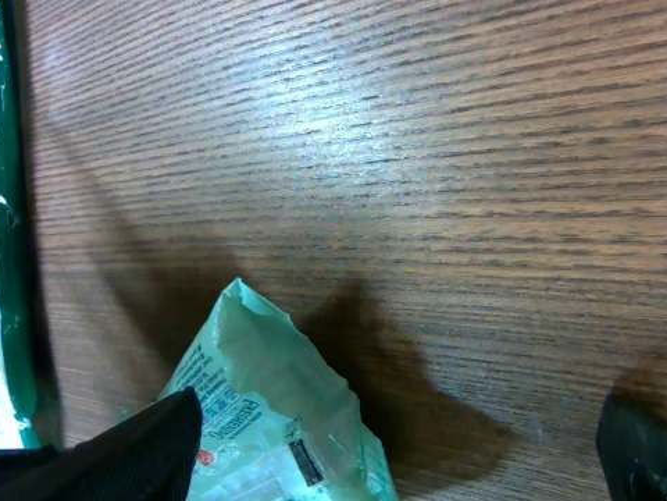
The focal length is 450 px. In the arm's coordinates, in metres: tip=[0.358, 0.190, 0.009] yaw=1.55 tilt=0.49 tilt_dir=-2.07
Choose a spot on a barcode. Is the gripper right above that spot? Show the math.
Barcode: at (310, 472)
Where the gripper would land: (436, 372)
Offset right in the picture ~ -0.021 m
Offset up in the picture ~ -0.017 m
Picture right, in the arm's axes = (cos(yaw), sin(yaw)) = (cos(1.55), sin(1.55)) = (0.021, 1.000)
Picture up, in the arm's axes = (-sin(yaw), cos(yaw)) = (-1.000, 0.021)
Move = offset right * picture right + offset up * picture up = -0.021 * (0.021, 1.000) + (-0.017) * (-1.000, 0.021) = (0.017, -0.021) m
New position = tip + move = (0.358, 0.190) + (0.017, -0.021) = (0.375, 0.169) m
Length of the move = sqrt(0.017**2 + (-0.021)**2) = 0.027 m
Lined up (within 0.02 m)? 0.027 >= 0.02, so no
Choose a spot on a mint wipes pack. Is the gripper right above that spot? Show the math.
Mint wipes pack: at (291, 450)
Where the gripper would land: (436, 372)
Offset right in the picture ~ -0.025 m
Offset up in the picture ~ -0.013 m
Picture right, in the arm's axes = (cos(yaw), sin(yaw)) = (cos(1.55), sin(1.55)) = (0.021, 1.000)
Picture up, in the arm's axes = (-sin(yaw), cos(yaw)) = (-1.000, 0.021)
Move = offset right * picture right + offset up * picture up = -0.025 * (0.021, 1.000) + (-0.013) * (-1.000, 0.021) = (0.012, -0.025) m
New position = tip + move = (0.358, 0.190) + (0.012, -0.025) = (0.370, 0.165) m
Length of the move = sqrt(0.012**2 + (-0.025)**2) = 0.028 m
Lined up (within 0.02 m)? 0.028 >= 0.02, so no
